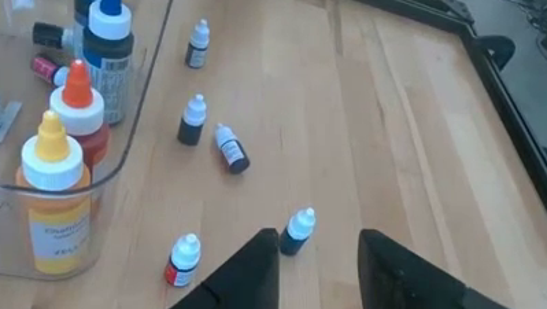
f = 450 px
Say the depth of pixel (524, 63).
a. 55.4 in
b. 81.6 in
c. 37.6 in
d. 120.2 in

d

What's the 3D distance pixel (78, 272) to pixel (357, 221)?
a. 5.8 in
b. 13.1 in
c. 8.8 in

c

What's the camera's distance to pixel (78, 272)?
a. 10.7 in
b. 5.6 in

a

